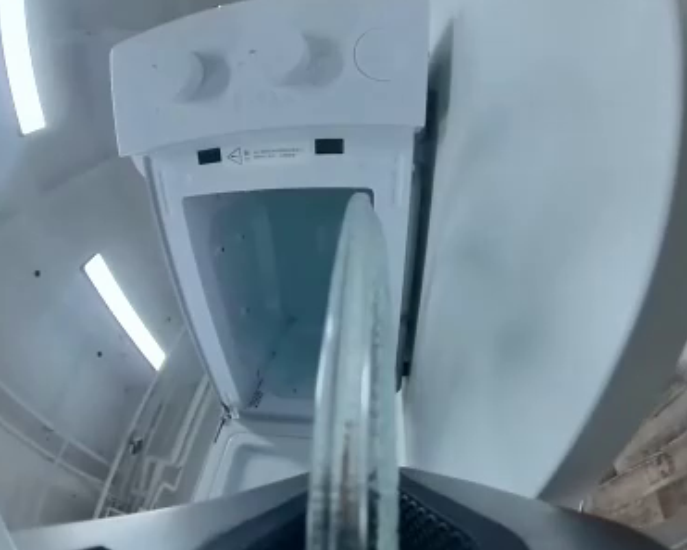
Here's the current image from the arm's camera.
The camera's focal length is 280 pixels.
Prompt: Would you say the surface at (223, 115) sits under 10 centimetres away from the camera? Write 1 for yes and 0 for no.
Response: 0

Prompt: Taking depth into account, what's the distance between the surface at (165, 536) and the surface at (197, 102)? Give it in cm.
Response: 24.0 centimetres.

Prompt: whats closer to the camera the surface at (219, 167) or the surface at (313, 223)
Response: The surface at (219, 167).

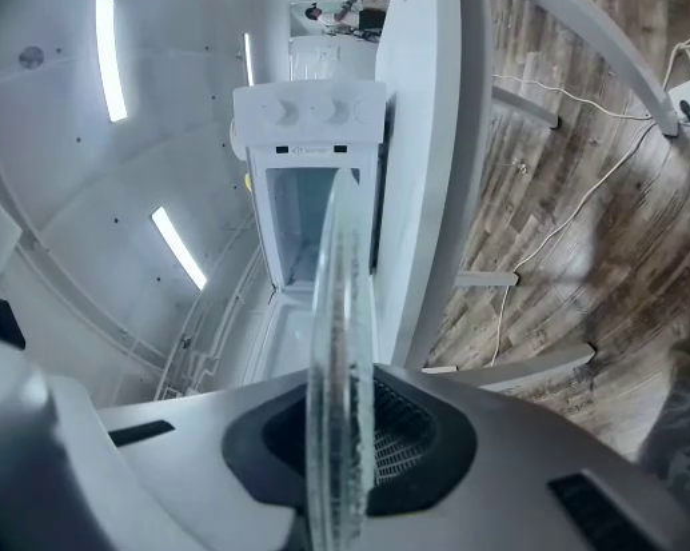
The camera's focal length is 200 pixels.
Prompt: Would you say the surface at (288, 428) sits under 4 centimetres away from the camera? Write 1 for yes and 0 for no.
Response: 0

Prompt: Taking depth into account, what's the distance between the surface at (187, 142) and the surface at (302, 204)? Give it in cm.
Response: 378.3 centimetres.

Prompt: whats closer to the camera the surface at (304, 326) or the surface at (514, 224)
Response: The surface at (304, 326).

